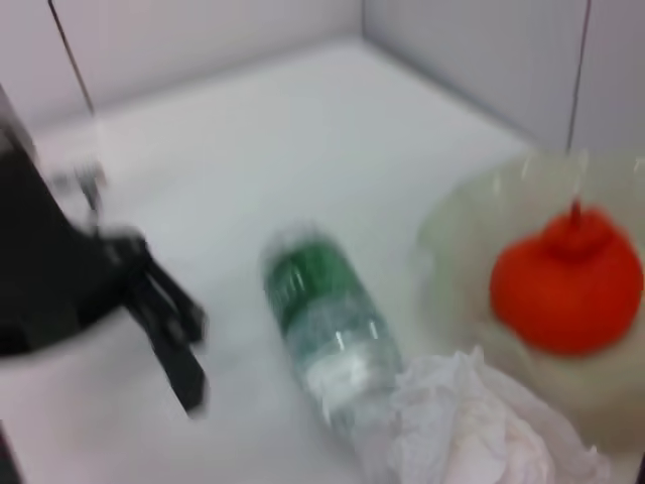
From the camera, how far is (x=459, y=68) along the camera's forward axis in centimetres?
64.1

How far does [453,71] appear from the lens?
655 millimetres

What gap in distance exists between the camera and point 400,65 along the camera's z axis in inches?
29.40

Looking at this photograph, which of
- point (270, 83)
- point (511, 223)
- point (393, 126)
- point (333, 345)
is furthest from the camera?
point (270, 83)

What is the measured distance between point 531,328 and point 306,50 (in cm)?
56.6

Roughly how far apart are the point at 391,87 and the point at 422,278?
32.4 cm

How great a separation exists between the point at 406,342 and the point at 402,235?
0.368 ft

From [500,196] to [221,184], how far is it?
266 millimetres

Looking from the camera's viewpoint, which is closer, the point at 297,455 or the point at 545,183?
the point at 297,455

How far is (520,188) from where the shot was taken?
0.436m

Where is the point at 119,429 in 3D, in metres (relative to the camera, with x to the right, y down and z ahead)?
(-0.126, 0.112, 0.371)

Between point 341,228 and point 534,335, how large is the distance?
0.626 ft

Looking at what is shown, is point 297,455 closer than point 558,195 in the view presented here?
Yes

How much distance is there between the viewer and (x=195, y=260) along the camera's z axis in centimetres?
49.0

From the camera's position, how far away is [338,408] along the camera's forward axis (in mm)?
314

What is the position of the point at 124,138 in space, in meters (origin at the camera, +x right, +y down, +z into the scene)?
(-0.224, -0.115, 0.673)

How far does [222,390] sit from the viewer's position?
383 mm

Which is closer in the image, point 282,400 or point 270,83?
point 282,400

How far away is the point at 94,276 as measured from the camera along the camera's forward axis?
241mm

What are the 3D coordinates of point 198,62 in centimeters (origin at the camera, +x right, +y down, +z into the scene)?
(-16.4, -22.7, 76.6)

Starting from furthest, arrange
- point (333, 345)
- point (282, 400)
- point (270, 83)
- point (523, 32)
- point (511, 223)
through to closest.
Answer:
1. point (270, 83)
2. point (523, 32)
3. point (511, 223)
4. point (282, 400)
5. point (333, 345)

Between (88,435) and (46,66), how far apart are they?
0.483 m

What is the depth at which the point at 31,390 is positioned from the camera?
404 mm
